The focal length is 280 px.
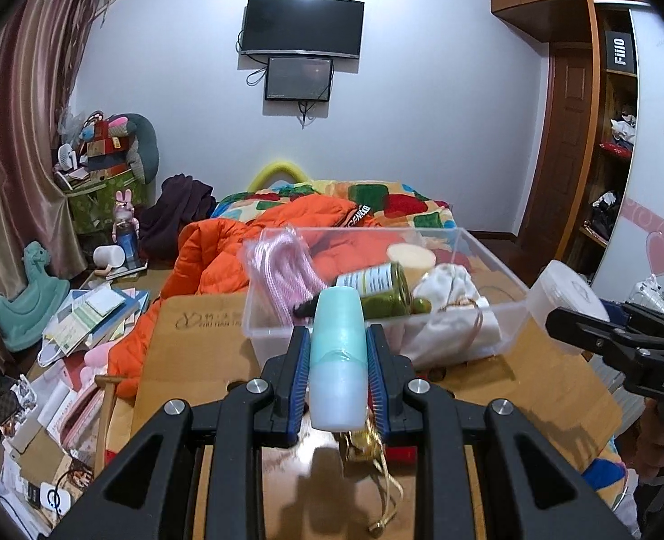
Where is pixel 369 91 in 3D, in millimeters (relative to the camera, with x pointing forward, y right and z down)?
(1528, 240, -1158)

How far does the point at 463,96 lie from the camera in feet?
5.21

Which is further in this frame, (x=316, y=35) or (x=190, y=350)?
(x=316, y=35)

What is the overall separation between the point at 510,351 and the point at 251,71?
184.4 cm

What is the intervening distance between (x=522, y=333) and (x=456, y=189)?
6.604 feet

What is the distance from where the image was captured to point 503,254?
2051 mm

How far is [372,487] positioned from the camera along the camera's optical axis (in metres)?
0.15

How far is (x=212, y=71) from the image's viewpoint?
1287 millimetres

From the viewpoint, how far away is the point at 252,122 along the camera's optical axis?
1530 millimetres

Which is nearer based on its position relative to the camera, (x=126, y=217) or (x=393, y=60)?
(x=126, y=217)

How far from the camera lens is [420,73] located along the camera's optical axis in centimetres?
148.0

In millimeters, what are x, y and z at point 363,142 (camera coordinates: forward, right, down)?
(1717, 209, -852)

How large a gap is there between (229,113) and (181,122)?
328 mm

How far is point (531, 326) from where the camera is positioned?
30.4 centimetres

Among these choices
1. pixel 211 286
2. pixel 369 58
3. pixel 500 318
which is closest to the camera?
pixel 500 318

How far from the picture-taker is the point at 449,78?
1.51 metres

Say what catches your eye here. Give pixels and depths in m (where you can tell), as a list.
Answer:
- white cloth (453, 287): 0.243 m
- gold chain (364, 447)
- green jar (379, 290): 0.188 m
- pink cord (278, 265)
- orange jacket (231, 252)
- clear plastic bin (267, 314)

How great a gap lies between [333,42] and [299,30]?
22.6cm
